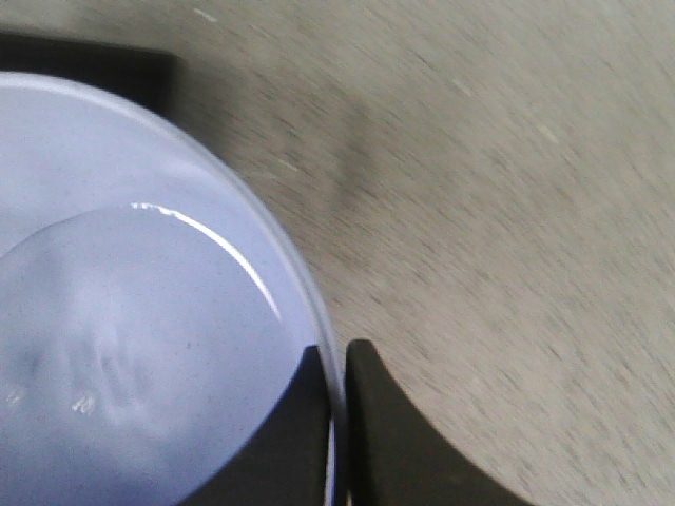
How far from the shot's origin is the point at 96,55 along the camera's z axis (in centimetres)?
30.8

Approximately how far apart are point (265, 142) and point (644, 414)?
9.65 inches

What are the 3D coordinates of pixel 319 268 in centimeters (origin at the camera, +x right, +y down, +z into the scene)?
(-1.2, 1.4, 28.3)

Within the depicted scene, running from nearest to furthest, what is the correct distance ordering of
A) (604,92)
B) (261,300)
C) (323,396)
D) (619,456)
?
(323,396) → (261,300) → (619,456) → (604,92)

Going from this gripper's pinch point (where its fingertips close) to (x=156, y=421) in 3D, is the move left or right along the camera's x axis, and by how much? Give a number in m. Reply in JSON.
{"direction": "left", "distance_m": 0.055}

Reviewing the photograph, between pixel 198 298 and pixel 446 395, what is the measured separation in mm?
159

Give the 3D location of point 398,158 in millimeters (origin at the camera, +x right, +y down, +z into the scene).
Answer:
(32, -47, 290)

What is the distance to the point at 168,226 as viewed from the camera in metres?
0.153

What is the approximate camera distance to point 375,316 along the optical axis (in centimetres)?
27.4

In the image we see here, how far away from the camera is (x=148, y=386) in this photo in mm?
153

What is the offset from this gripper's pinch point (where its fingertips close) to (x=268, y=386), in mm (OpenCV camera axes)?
(-22, 10, 32)

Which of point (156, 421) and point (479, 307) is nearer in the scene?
point (156, 421)

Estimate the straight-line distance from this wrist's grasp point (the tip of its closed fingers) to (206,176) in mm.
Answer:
62

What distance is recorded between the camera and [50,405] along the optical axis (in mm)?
154

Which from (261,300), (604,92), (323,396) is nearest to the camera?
(323,396)

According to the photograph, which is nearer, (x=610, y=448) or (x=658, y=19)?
(x=610, y=448)

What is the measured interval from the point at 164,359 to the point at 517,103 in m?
0.232

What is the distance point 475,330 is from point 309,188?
0.389 ft

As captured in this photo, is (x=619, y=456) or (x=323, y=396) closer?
(x=323, y=396)

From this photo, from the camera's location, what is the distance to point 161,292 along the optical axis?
0.154 meters

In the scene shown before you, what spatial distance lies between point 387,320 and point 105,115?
0.606 feet

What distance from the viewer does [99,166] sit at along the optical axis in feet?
0.455

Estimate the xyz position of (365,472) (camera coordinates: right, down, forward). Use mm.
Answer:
(3, 33, 74)

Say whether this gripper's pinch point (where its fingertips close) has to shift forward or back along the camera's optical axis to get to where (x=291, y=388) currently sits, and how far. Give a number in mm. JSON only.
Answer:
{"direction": "back", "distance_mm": 25}

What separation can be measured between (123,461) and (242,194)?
8.6 cm

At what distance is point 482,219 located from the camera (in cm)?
28.0

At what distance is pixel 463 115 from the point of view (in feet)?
0.955
